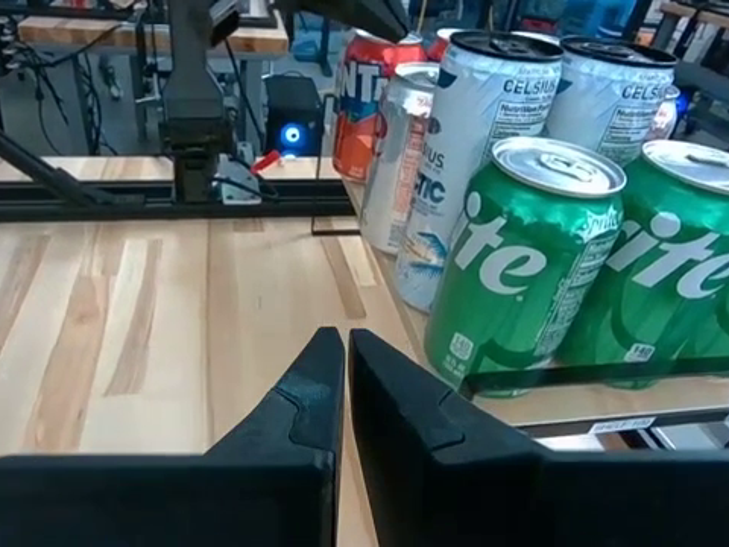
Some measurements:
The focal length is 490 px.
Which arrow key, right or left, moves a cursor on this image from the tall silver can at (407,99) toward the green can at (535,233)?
Right.
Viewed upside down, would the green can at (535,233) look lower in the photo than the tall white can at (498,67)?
No.
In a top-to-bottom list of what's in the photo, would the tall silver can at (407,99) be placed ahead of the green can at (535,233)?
Yes.
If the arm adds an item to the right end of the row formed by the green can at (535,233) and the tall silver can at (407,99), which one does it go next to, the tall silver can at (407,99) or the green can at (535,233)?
The green can.
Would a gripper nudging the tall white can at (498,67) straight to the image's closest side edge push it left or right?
Right.
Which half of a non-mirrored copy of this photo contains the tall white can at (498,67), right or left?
Right.
